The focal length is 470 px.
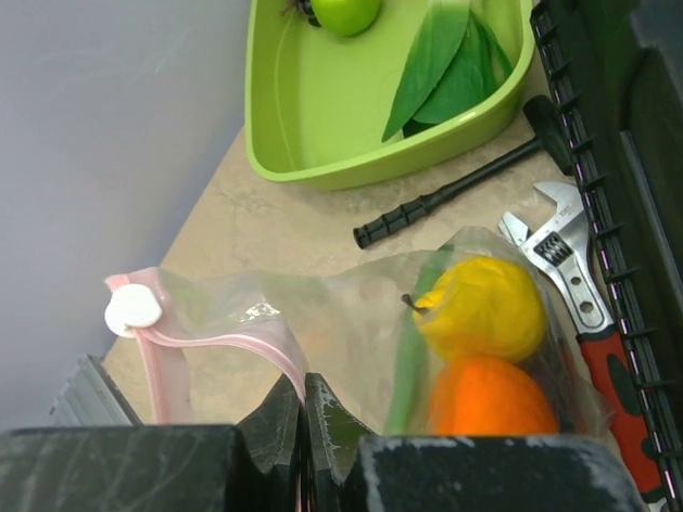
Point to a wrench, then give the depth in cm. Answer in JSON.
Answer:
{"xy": [564, 257], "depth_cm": 36.5}

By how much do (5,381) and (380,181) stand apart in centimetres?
52.8

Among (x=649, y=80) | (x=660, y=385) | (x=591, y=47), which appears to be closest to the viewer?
(x=649, y=80)

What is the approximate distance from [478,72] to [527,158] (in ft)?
0.28

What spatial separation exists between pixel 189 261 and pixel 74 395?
0.833ft

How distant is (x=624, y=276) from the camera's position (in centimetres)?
24.9

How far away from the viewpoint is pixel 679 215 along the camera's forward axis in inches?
7.43

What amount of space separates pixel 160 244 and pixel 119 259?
5.7cm

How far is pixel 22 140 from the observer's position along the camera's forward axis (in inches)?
18.51

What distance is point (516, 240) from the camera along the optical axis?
15.10 inches

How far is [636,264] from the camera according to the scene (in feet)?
0.80

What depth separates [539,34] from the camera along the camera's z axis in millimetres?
321

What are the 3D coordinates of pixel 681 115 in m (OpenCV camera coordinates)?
(0.122, -0.050, 0.177)

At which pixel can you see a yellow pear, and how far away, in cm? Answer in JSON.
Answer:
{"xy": [482, 306], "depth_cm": 29.1}

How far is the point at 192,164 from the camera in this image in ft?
2.04

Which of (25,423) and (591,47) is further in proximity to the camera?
(25,423)

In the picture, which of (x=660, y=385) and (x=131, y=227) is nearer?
(x=660, y=385)

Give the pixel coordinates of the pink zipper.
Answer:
(211, 341)

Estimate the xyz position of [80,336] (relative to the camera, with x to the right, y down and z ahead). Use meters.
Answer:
(-0.354, 0.110, 0.612)

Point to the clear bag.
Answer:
(330, 311)

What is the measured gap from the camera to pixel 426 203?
17.12 inches
